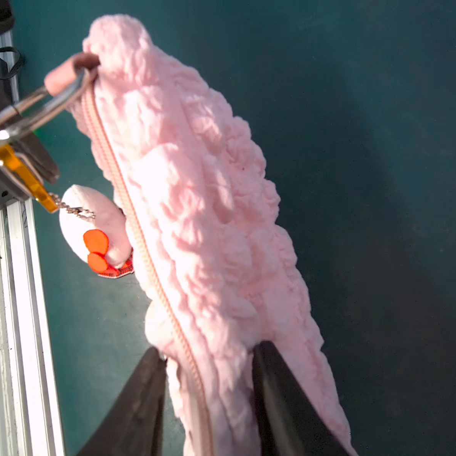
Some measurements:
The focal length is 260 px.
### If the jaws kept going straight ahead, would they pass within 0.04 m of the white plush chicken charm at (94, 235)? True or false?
False.

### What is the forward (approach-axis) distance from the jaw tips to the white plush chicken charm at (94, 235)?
Something like 0.119 m.

